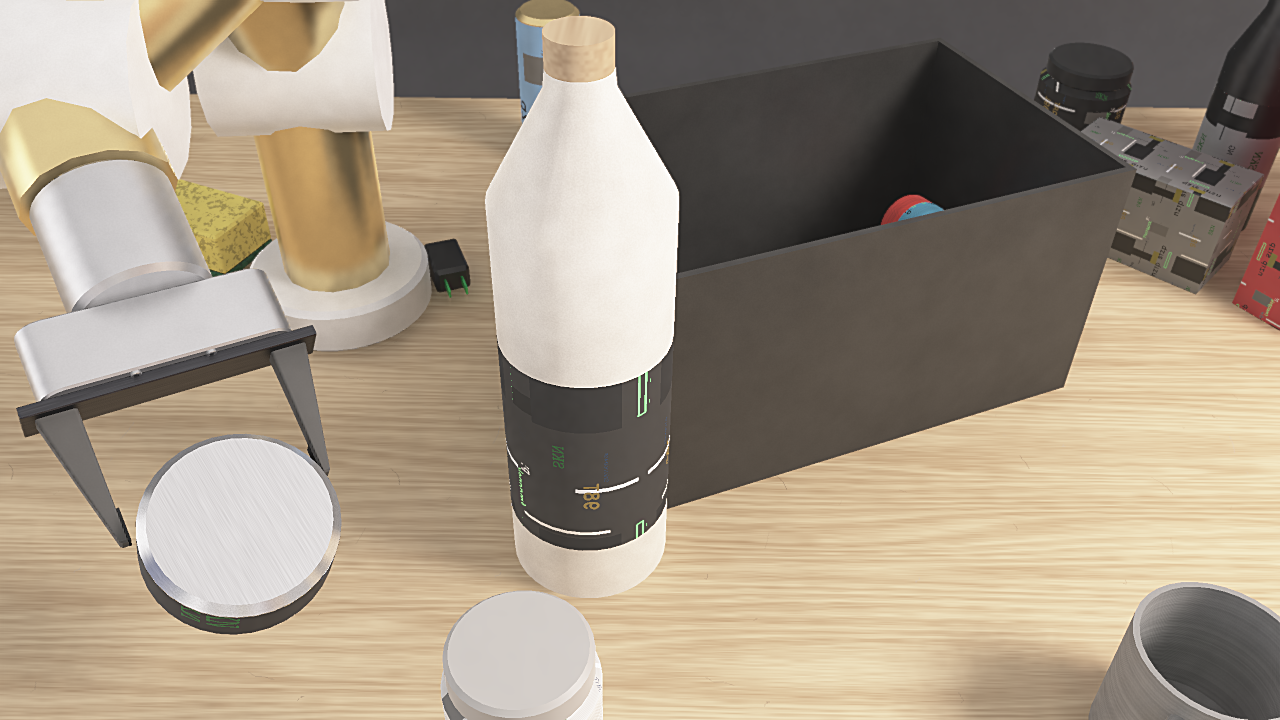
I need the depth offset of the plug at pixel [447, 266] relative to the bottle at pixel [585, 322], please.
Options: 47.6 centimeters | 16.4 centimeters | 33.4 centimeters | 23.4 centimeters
33.4 centimeters
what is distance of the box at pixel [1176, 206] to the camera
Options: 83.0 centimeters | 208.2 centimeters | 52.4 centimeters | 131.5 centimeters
83.0 centimeters
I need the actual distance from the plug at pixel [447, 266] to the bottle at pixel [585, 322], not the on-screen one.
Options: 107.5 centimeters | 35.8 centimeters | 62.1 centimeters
35.8 centimeters
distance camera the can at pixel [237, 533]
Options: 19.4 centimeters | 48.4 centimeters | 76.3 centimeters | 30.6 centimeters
48.4 centimeters
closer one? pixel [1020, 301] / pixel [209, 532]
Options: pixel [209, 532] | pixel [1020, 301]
pixel [209, 532]
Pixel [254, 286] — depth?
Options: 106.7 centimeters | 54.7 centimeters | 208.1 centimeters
54.7 centimeters
